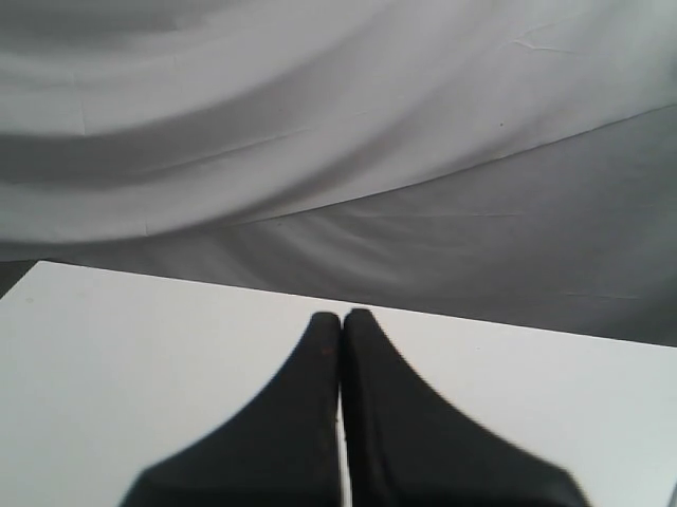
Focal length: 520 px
Which is at less depth: the spot at (22, 372) or the spot at (664, 221)?
Answer:
The spot at (22, 372)
Would the spot at (47, 452) be more than 100 centimetres from the camera in this shot?
Answer:
Nope
Can you tell me whether the spot at (332, 255) or the spot at (263, 483) is closer to the camera?
Answer:
The spot at (263, 483)
What depth would a depth sensor at the camera report for the spot at (342, 55)? Answer in cm. Roughly is fine. Say it as you would aloud.
Answer:
One hundred centimetres
Camera distance of the spot at (445, 42)? Answer in cm. Roughly is fine. Say it as you would aloud.
Answer:
Ninety-eight centimetres
Tell me how far it is between the spot at (22, 372) and the spot at (664, 221). Answer in cm. Roughly is fine. Say it as you would aloud.
Answer:
One hundred twenty-eight centimetres
